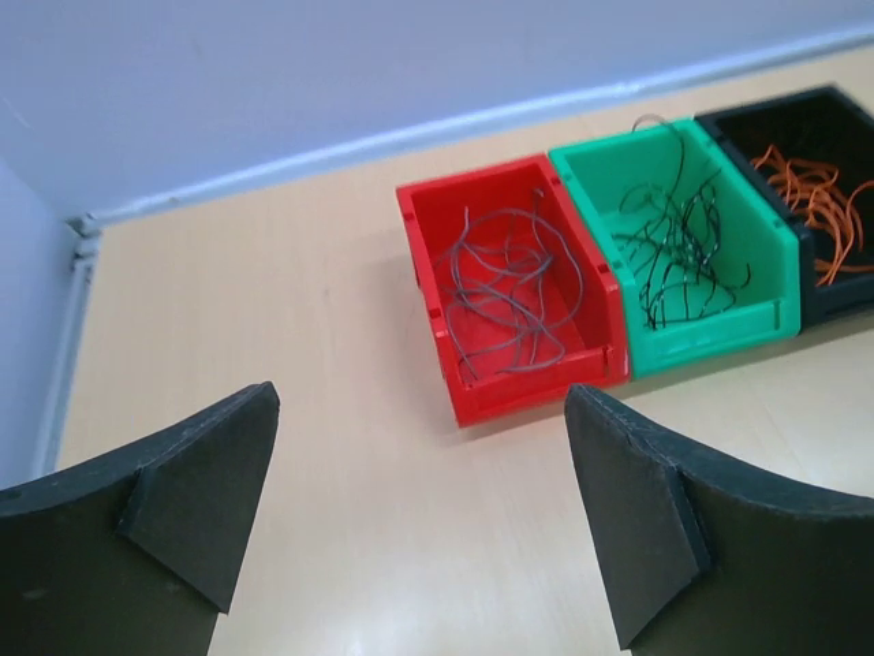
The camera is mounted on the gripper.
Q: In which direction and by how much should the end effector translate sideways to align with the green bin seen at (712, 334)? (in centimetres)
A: Right by 18.7 centimetres.
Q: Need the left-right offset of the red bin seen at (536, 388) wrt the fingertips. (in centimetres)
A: Right by 6.9 centimetres.
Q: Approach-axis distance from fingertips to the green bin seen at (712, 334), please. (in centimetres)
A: Around 14.2 centimetres.
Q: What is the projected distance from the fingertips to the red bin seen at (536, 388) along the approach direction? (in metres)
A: Around 0.113 metres.
